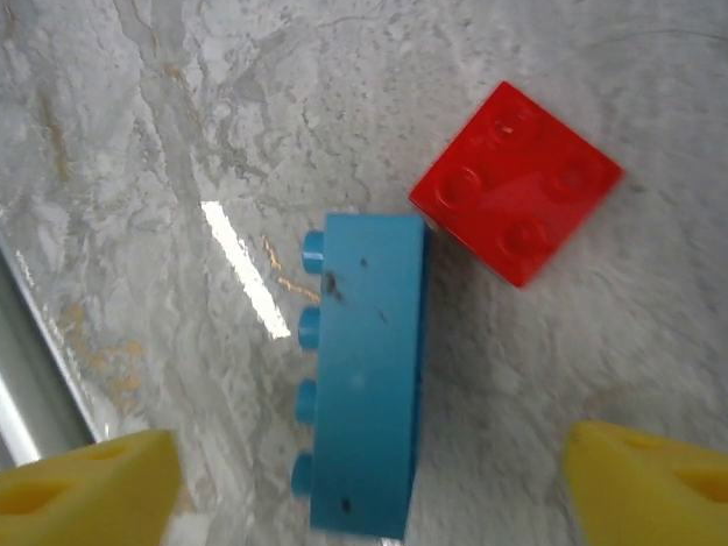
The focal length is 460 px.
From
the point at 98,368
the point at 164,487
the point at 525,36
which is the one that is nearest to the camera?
the point at 164,487

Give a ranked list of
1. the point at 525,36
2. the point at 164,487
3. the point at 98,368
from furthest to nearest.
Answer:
1. the point at 98,368
2. the point at 525,36
3. the point at 164,487

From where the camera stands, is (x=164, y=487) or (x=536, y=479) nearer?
(x=164, y=487)

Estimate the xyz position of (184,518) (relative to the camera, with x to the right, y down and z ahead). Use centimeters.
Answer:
(-5.1, 7.0, 12.9)

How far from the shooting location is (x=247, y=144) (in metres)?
0.123

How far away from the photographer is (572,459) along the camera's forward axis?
9.0 cm

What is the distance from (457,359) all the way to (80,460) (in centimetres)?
8.2

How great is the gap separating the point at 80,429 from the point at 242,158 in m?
0.094

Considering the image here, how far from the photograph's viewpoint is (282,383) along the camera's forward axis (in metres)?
0.123

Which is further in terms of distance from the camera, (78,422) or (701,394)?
(78,422)

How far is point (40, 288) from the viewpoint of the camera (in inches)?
5.36

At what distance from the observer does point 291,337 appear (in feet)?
0.400

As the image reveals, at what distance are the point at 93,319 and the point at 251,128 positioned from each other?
0.238 ft

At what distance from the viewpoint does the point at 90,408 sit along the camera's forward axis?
13.4 centimetres

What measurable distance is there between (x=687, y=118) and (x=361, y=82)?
3.08 inches

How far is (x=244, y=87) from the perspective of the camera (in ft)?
0.404

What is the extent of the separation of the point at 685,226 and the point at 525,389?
5.3 centimetres

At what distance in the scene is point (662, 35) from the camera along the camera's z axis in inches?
4.14

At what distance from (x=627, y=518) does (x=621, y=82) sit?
3.69 inches

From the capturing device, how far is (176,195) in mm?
127

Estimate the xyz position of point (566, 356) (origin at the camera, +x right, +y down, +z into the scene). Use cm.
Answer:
(4.9, 2.0, 11.0)

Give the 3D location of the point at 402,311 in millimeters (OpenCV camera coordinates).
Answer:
(7, 7, 86)
